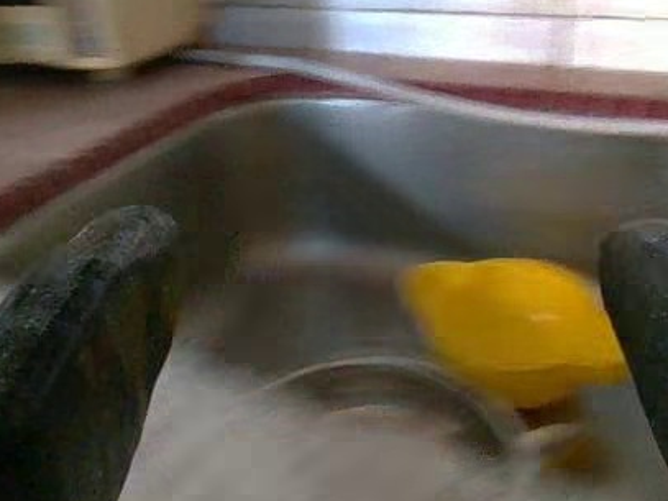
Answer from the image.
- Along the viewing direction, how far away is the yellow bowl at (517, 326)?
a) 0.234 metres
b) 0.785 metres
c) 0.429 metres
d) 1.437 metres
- c
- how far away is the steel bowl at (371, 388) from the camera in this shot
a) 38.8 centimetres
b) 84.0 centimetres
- a
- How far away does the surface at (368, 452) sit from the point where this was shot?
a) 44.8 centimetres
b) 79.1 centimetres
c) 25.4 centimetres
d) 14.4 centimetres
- d
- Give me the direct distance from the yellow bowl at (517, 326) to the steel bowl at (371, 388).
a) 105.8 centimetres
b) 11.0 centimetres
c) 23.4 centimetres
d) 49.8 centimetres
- b
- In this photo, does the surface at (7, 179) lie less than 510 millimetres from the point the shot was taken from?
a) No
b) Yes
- b
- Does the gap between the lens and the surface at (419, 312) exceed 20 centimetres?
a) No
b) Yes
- b
